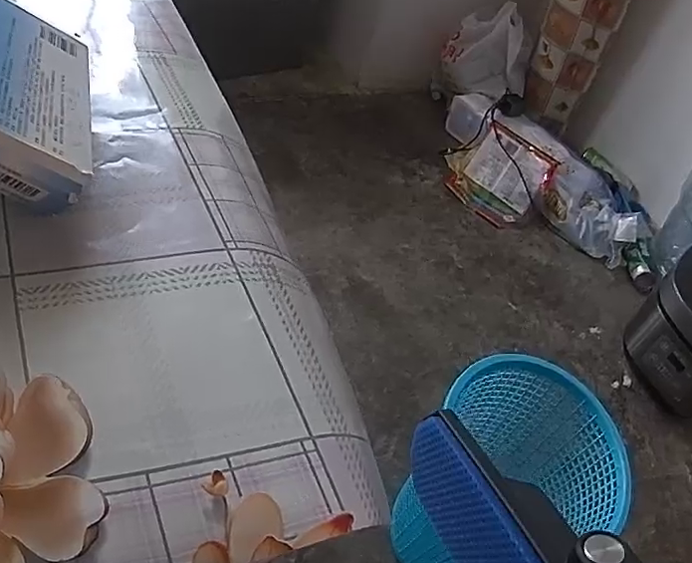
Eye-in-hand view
Q: How far away from the viewer does point (x=143, y=391) sit (centimetres)? A rough figure will do. Format: JSON
A: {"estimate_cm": 22}
Q: how much farther is point (x=131, y=541) compared to point (x=464, y=539)
Use centimetres. A rough figure will do. Format: JSON
A: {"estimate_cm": 8}
Q: What's the distance between point (x=143, y=391) and point (x=390, y=72) (centimetres)? A rough figure will do. Format: JSON
A: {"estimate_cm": 142}
Q: which one closer to camera, point (x=514, y=396) or point (x=390, y=72)? Format: JSON
A: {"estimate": "point (x=514, y=396)"}
Q: For this photo, is point (x=20, y=497) or point (x=286, y=130) closer to the camera? Format: JSON
A: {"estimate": "point (x=20, y=497)"}
Q: Based on this photo, what's the distance between point (x=514, y=396) and point (x=20, y=497) (centimetres)? A rough figure will do. Format: JSON
A: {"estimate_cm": 64}
Q: Calculate the distance from point (x=286, y=130) to point (x=131, y=541). Use centimetres. A rough figure will do. Format: JSON
A: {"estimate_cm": 118}
